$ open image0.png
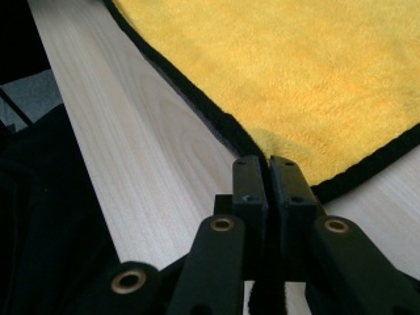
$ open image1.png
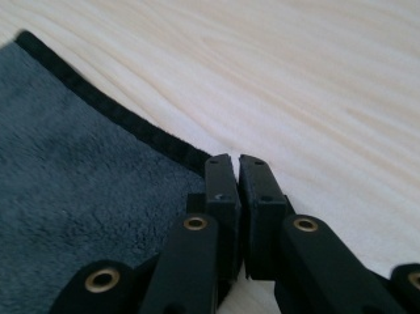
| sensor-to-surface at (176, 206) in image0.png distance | 165 mm |
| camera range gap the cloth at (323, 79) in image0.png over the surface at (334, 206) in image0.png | 50 mm |
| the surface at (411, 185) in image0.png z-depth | 137 mm |
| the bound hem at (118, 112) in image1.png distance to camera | 153 mm |
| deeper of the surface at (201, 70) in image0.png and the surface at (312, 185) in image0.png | the surface at (201, 70) in image0.png |
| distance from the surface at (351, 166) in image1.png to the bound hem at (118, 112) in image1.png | 120 mm |
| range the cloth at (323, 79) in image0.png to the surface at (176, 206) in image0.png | 130 mm |
